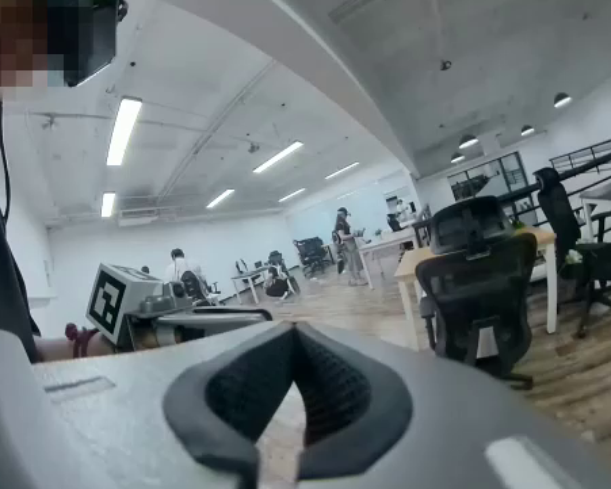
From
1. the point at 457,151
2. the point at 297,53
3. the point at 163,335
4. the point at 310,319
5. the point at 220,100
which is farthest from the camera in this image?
the point at 457,151

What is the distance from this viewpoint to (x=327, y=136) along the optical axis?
4.932 metres

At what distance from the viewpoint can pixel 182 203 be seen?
17.156ft

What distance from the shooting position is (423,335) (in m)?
1.873

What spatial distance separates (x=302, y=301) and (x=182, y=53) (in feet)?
14.652

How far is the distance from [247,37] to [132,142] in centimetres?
317.9

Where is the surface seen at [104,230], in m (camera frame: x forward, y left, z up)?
(3.892, 5.094, 0.213)

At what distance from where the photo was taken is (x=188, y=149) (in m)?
3.232

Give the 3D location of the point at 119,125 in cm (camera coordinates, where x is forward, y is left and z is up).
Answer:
(138.9, 187.0, 115.9)

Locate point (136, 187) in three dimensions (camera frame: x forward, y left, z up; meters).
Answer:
(3.708, 3.871, 1.223)

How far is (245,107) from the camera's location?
9.637 ft

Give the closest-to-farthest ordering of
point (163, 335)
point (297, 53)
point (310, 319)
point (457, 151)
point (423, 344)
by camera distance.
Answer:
point (163, 335) < point (297, 53) < point (423, 344) < point (310, 319) < point (457, 151)

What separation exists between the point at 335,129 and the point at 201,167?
348.9cm

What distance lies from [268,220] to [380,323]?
5384 millimetres

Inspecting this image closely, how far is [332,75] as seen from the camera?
1.056 m

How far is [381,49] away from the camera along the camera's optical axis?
87.11 inches

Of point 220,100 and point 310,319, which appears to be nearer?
point 220,100

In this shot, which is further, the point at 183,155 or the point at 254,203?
the point at 254,203

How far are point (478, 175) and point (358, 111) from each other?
7927mm

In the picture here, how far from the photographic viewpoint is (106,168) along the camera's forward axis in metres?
2.655

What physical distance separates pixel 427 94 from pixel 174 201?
7.088 metres

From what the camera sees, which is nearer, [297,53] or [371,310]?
[297,53]

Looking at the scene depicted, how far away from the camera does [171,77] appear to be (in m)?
1.665
